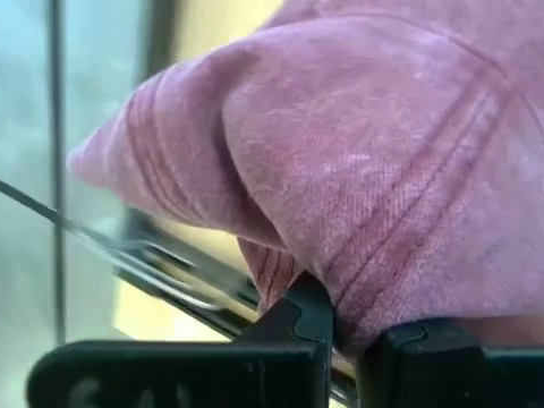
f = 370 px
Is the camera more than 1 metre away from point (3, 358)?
Yes.

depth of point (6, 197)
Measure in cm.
Approximately 209.1 centimetres.

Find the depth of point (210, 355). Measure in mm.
Approximately 35 millimetres.

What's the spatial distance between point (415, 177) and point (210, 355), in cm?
Approximately 6.5 centimetres.

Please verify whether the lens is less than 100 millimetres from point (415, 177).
Yes.

